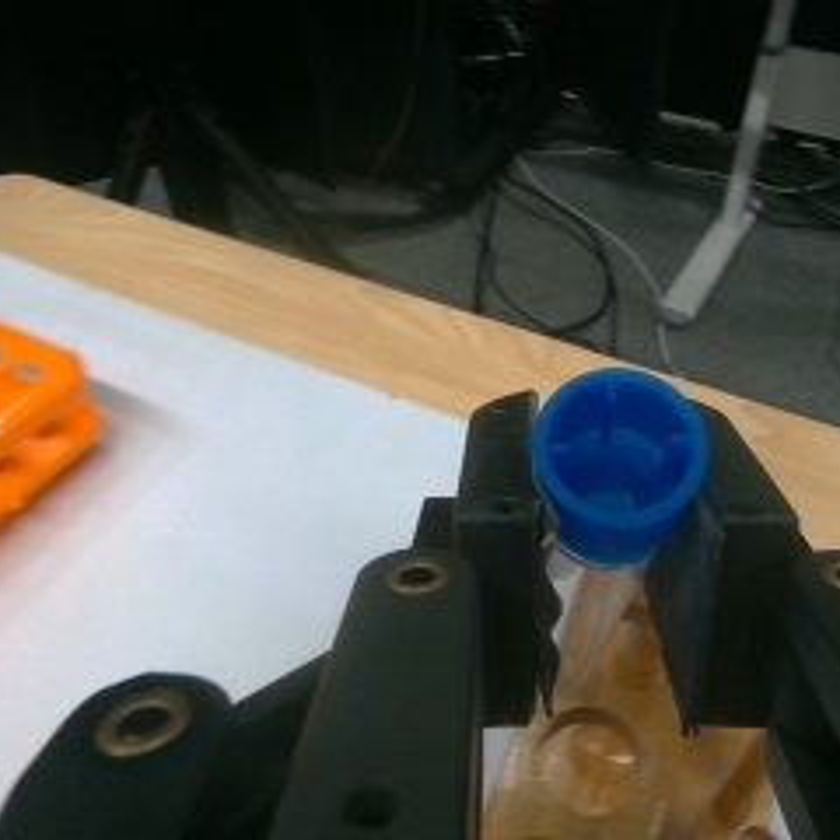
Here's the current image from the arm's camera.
To centre the blue cap at (617, 432) in the photo, should the blue cap at (617, 432) be slid right or left, as seen from the camera?
Answer: left
A vertical line starts at the photo's centre and slides sideways. To cross the blue cap at (617, 432) before reaching a side edge, which way should it slide, left or right?
Answer: right
